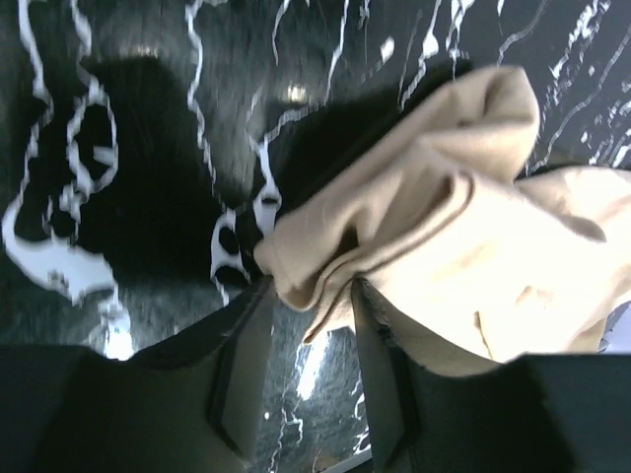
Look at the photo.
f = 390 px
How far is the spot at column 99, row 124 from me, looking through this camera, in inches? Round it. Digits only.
4
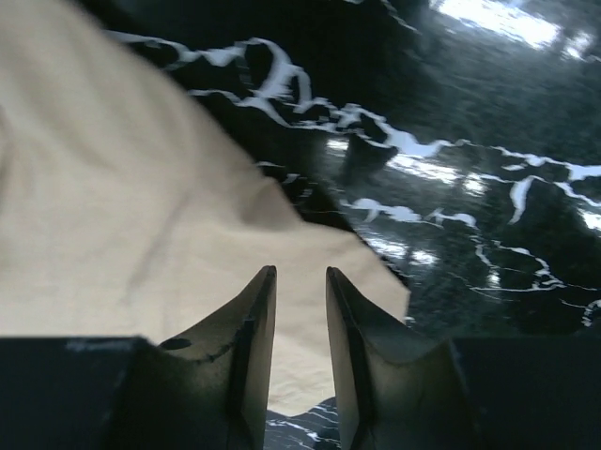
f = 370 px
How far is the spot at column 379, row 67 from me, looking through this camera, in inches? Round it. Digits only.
5
